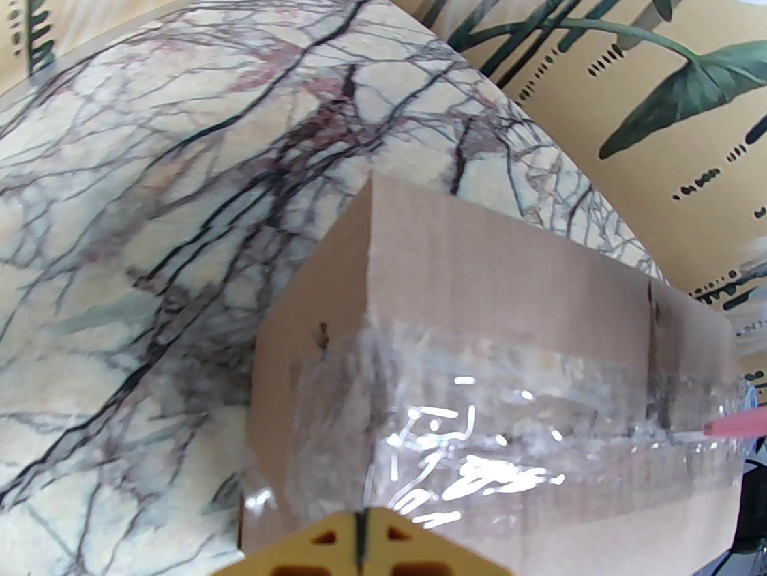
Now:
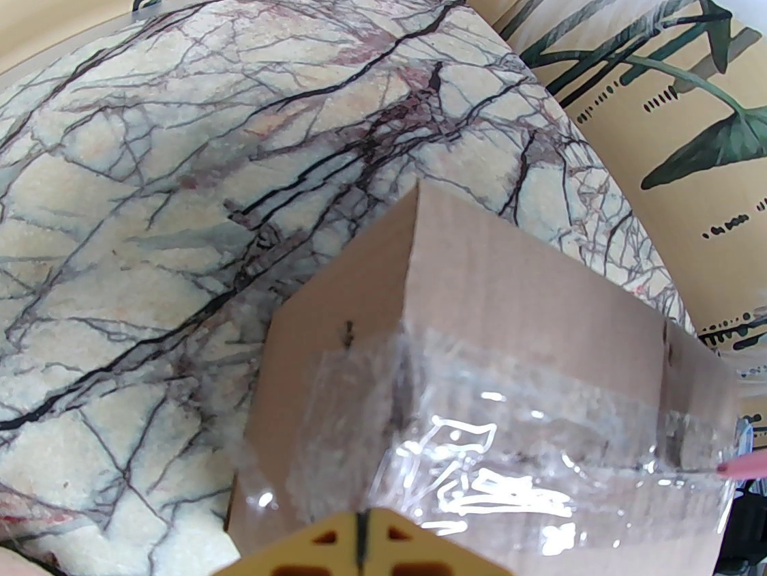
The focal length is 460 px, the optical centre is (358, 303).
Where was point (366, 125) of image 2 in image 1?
[272, 153]
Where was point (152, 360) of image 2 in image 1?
[80, 447]
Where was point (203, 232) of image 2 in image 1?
[110, 306]
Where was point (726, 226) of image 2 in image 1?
[697, 183]
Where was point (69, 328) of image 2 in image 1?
[1, 425]
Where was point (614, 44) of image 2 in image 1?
[546, 10]
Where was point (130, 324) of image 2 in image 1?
[55, 414]
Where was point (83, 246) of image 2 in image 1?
[0, 341]
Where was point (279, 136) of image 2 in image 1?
[177, 185]
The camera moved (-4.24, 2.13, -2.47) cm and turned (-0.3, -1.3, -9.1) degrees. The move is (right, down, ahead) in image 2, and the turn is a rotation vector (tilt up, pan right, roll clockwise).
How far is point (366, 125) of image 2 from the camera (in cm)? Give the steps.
Match in image 1: (272, 153)
Lens distortion: too large to triangulate
Depth ≈ 33.5 cm
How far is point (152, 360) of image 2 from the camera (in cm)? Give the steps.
Match in image 1: (80, 447)
Lens distortion: too large to triangulate
Depth ≈ 22.9 cm
